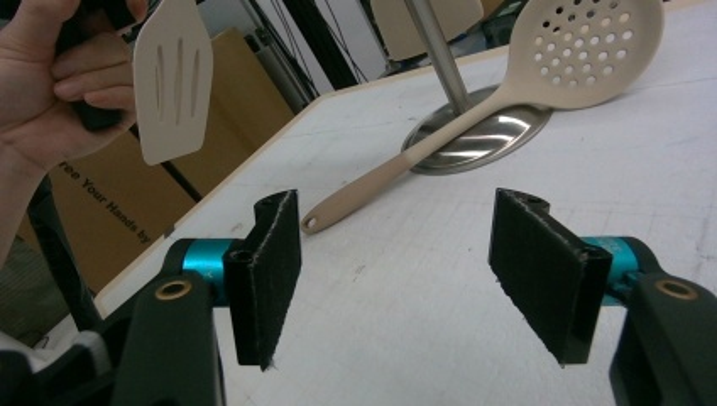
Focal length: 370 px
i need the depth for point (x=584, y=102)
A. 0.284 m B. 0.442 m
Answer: A
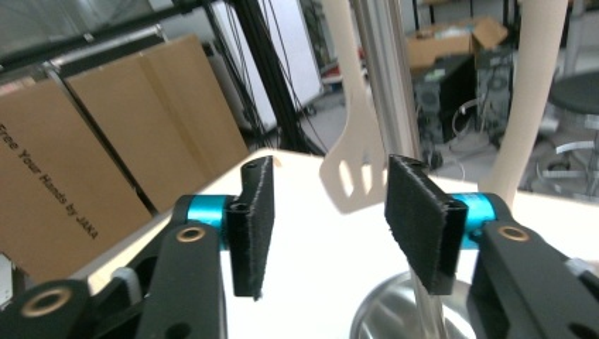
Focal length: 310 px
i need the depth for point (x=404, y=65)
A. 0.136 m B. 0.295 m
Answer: A
